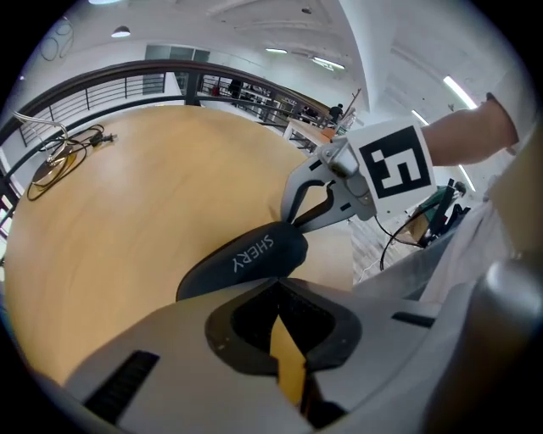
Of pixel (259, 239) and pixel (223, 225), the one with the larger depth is pixel (223, 225).
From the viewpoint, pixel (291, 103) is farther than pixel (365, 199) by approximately 119.5 in.
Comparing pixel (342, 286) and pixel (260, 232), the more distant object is pixel (342, 286).
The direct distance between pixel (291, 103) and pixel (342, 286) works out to 184.8 in.
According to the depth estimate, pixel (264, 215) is 9.1 in from the camera.
